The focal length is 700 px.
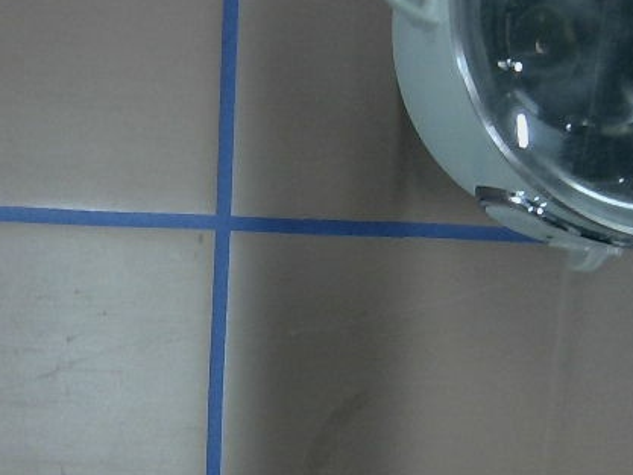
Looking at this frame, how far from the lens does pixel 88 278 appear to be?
0.461 metres

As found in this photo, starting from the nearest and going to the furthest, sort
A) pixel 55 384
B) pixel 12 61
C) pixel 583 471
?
1. pixel 12 61
2. pixel 55 384
3. pixel 583 471

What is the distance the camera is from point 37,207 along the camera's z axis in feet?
1.483

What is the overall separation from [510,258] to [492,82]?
0.172m

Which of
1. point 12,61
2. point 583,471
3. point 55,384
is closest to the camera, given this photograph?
point 12,61

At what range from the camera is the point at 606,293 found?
0.498m

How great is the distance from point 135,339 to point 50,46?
0.652 ft

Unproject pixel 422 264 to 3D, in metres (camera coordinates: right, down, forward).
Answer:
(0.072, 0.019, 0.482)

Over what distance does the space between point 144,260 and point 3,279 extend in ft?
0.311

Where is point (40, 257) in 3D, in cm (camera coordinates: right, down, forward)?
(-18.3, 1.3, 45.6)

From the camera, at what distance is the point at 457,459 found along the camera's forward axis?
504 mm

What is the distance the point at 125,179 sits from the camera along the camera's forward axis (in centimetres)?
45.5

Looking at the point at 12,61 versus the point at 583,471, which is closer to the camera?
the point at 12,61

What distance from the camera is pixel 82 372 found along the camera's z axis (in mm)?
469

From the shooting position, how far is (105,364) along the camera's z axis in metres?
0.470

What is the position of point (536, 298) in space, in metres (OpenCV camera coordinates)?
(0.151, 0.042, 0.493)

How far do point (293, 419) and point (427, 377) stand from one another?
98 millimetres

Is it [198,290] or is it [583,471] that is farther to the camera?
[583,471]

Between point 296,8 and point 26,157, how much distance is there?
19.9 cm

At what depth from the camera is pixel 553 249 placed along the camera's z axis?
490 millimetres

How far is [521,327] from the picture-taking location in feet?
1.624

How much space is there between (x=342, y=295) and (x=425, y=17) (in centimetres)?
20.2
